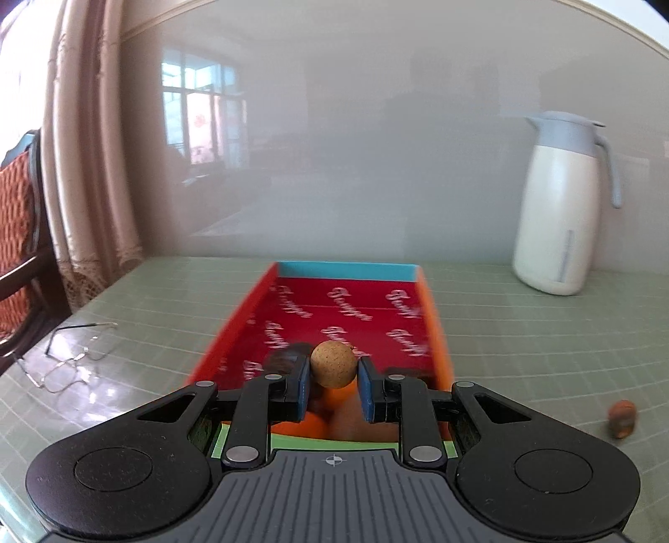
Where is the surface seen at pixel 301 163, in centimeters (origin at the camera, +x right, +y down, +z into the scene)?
(-5.8, -21.4, 50.4)

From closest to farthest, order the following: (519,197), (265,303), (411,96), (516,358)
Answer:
1. (516,358)
2. (265,303)
3. (411,96)
4. (519,197)

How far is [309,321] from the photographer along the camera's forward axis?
352 millimetres

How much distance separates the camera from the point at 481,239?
501mm

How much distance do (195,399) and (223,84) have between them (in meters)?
0.576

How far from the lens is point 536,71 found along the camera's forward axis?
1.147 feet

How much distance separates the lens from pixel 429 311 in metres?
0.267

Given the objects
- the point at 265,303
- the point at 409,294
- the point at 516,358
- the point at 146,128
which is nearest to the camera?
the point at 516,358

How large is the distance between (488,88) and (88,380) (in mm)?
682

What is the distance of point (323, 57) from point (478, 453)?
555 mm

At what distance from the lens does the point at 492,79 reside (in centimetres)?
37.9

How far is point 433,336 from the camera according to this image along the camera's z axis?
0.244 metres

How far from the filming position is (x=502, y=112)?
401 mm

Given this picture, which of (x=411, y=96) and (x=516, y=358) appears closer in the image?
(x=516, y=358)

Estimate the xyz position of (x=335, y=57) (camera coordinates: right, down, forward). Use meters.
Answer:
(0.000, -0.382, 0.412)

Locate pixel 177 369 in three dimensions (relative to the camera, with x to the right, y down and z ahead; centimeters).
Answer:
(-15.7, 8.0, 27.6)

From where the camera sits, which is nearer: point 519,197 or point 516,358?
point 516,358

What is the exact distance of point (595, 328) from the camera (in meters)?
0.301

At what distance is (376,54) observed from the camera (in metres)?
0.400

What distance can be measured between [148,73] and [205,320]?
55.4 centimetres

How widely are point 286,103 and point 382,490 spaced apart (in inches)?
21.63

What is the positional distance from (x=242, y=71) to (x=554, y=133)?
51.5 centimetres

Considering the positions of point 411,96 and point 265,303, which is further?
point 411,96
